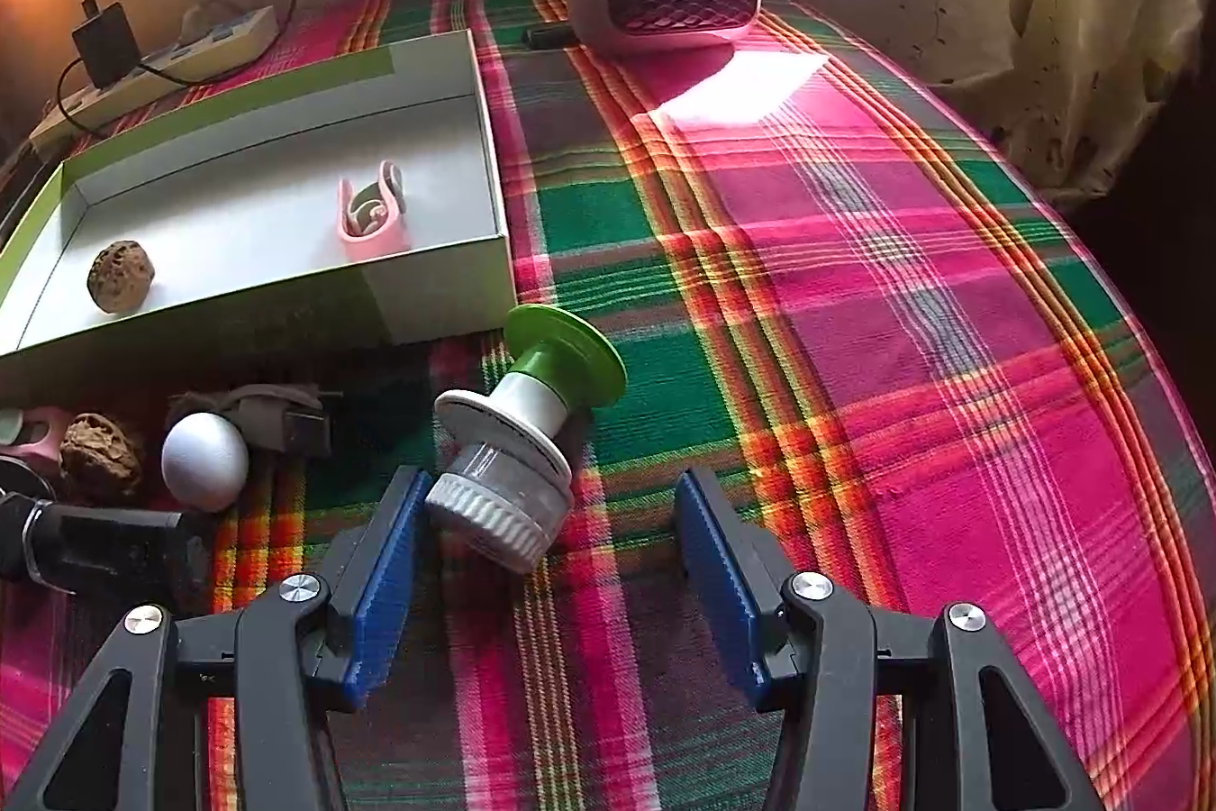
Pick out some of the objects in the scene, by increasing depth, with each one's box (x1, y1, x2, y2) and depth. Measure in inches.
green and white grinder: [426, 304, 627, 574], 4.2 in
brown walnut: [59, 413, 142, 503], 4.4 in
white egg: [161, 413, 248, 512], 4.6 in
brown walnut: [86, 240, 155, 314], 6.4 in
pink plastic clip: [337, 160, 410, 261], 7.1 in
white power strip: [31, 6, 277, 154], 12.6 in

